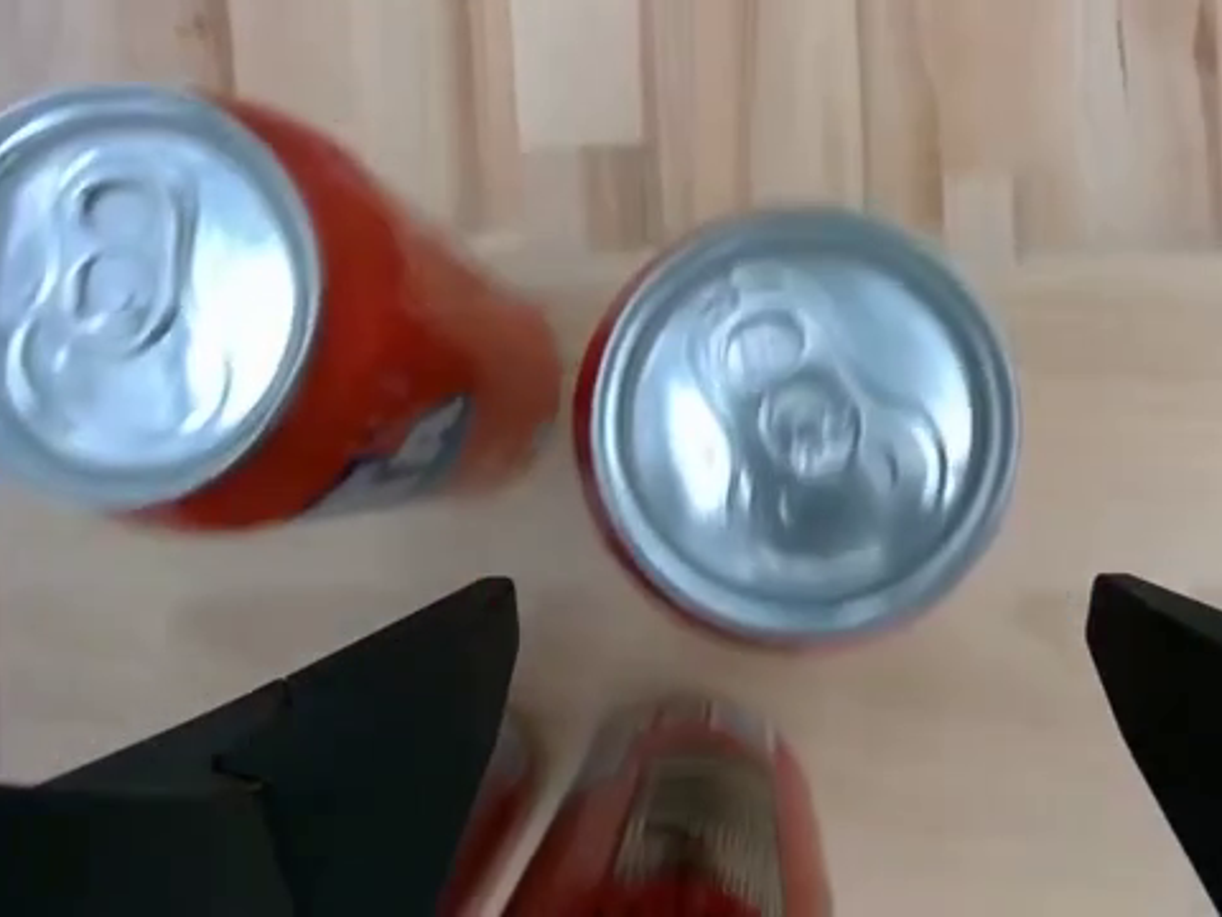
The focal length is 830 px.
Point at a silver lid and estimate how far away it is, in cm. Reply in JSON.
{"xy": [126, 276], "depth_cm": 10.5}
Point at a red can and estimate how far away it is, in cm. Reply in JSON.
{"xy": [227, 357], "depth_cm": 10.5}
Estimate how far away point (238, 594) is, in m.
0.228
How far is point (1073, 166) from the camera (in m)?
0.268
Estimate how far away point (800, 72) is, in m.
0.269
